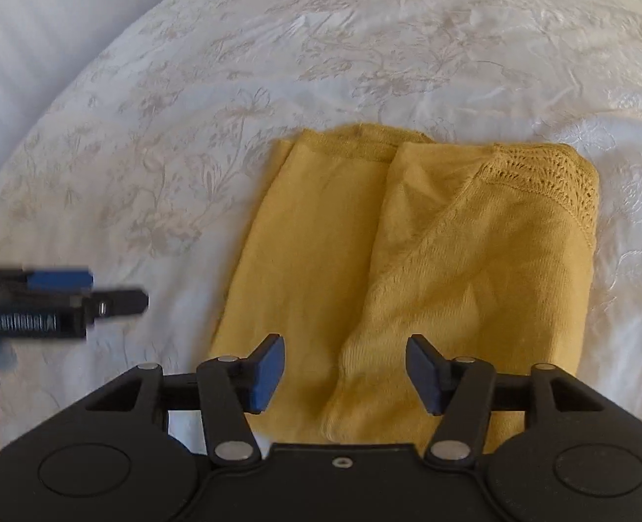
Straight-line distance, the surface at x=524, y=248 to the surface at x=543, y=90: 8in.
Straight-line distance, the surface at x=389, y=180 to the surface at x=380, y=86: 5in.
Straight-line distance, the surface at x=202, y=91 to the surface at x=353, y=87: 8in.
